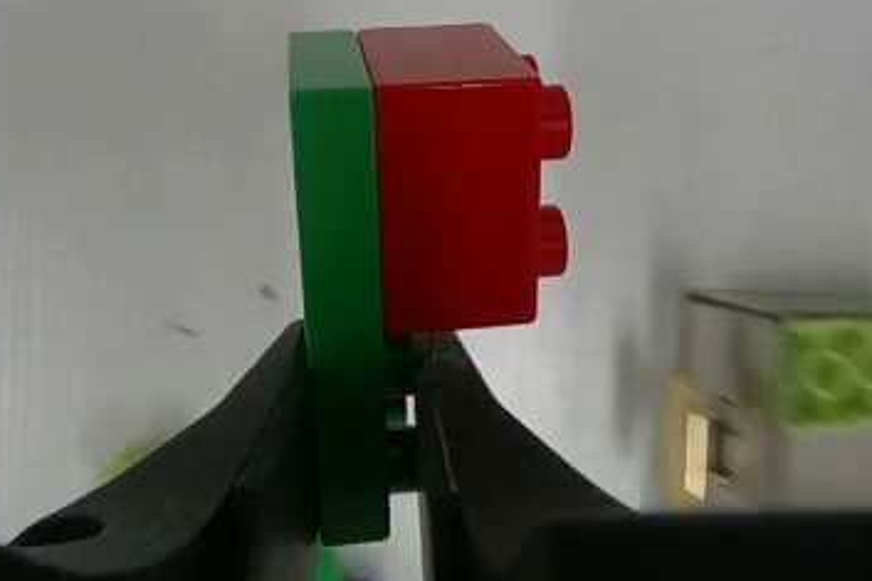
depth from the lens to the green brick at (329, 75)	11.4cm
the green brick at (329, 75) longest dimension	6.7cm
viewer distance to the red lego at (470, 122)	11.0cm
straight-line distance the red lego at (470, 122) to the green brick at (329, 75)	1.8cm
